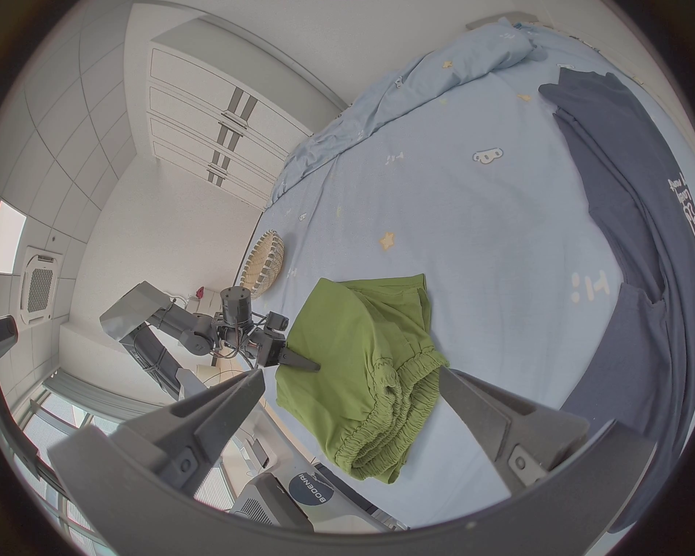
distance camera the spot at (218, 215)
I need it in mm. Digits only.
2504

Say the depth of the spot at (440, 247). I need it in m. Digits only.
0.260

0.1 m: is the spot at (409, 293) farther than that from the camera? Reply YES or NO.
YES

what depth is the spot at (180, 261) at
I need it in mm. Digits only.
2334

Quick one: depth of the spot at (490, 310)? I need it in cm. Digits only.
18.4

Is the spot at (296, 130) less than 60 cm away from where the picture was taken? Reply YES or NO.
NO

